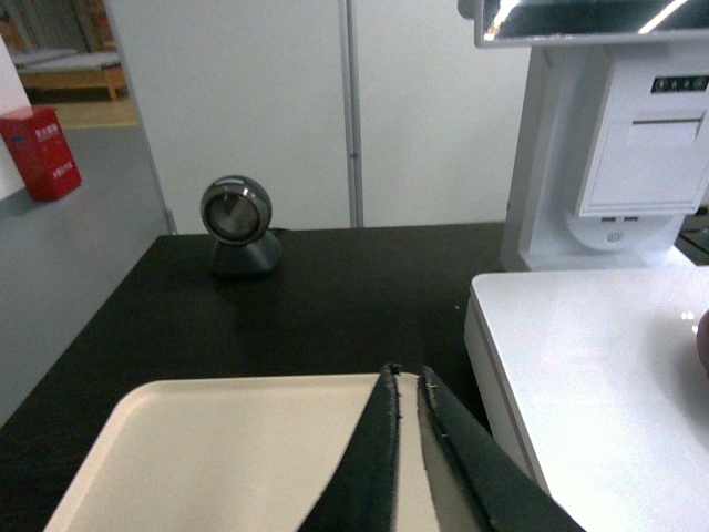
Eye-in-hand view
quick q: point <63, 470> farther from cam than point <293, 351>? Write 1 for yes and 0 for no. 0
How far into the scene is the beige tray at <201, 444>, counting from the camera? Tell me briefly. 394 millimetres.
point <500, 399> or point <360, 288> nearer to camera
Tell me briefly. Point <500, 399>.
